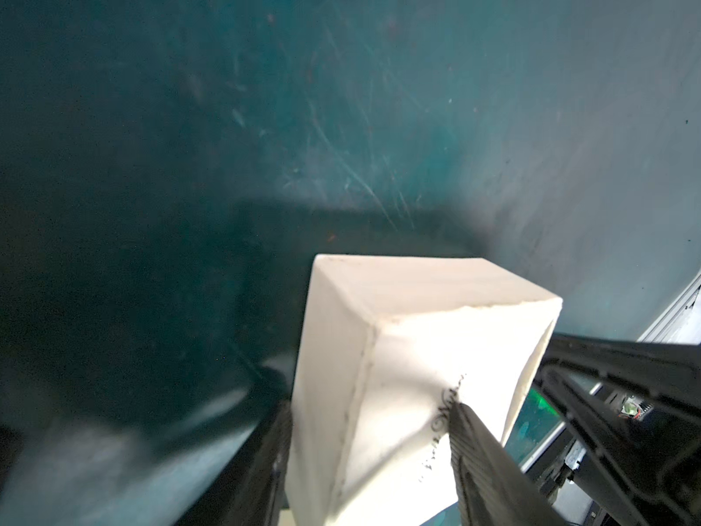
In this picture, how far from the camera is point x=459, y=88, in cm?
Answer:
8.7 cm.
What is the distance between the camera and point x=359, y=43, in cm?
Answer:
7.0 cm.
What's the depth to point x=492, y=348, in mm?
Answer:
87 mm.
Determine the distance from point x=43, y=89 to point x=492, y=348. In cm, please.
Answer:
11.2 cm.
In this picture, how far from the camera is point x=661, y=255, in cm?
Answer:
24.2 cm.
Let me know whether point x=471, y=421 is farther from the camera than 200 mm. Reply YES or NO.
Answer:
NO.
